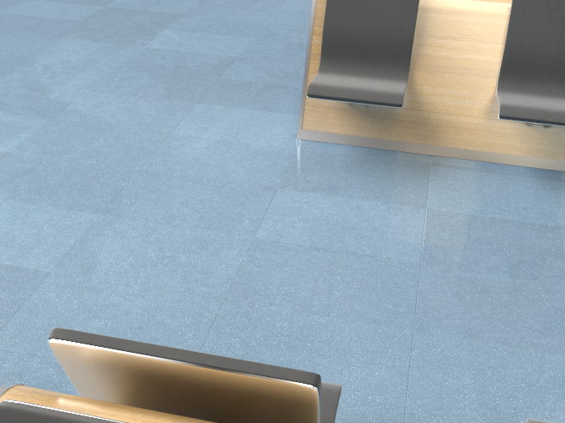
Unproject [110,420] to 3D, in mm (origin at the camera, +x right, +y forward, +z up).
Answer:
(-267, 1130, -323)

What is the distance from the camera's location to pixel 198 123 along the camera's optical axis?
444cm

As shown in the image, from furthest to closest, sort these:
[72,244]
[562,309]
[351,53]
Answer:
[351,53], [72,244], [562,309]

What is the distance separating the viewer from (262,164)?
13.1ft

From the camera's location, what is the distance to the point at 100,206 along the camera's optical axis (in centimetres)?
351

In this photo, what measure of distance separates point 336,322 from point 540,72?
1992 millimetres

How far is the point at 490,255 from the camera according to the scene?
327 cm

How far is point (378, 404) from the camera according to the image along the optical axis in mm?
2430

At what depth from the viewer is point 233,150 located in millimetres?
4125

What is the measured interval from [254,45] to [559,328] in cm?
367

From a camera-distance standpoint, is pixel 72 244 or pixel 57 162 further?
pixel 57 162

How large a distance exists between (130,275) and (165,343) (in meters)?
0.47

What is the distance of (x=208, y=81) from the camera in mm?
5068

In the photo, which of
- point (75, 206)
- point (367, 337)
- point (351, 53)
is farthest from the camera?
point (351, 53)

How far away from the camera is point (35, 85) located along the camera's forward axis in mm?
4874

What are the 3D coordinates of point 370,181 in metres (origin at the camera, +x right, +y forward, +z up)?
(0.45, 3.85, 0.15)

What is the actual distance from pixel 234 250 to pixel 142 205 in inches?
23.4

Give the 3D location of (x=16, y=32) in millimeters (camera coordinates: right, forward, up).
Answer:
(-2090, 5881, 1407)

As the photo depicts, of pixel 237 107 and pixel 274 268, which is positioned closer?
pixel 274 268

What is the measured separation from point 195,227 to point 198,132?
1.08m

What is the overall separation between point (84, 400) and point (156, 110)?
343cm

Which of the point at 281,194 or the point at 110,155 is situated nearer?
the point at 281,194

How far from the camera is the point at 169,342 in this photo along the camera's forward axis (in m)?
2.66
